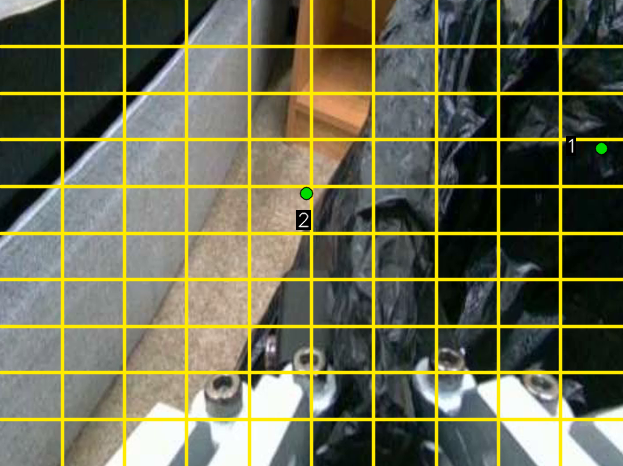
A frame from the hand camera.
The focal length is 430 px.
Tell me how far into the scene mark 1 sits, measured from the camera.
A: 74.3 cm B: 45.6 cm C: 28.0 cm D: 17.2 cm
D
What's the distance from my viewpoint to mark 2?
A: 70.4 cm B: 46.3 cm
A
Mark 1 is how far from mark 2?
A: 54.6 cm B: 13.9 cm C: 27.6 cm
A
